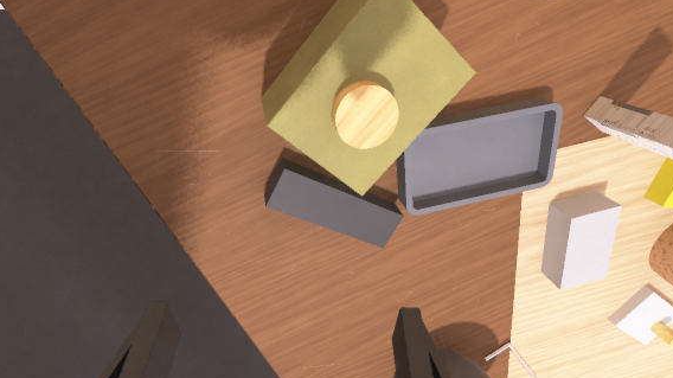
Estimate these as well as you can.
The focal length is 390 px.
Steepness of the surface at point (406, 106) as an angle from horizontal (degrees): 0
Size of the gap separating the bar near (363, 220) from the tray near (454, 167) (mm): 4
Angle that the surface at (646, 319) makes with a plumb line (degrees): 90
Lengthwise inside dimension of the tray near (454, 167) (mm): 106
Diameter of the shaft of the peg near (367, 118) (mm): 32
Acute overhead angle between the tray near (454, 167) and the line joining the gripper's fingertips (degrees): 9
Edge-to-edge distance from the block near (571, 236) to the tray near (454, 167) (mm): 35
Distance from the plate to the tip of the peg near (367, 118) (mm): 10
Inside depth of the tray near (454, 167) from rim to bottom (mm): 12
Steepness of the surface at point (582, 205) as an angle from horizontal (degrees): 90
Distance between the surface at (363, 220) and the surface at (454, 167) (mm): 79
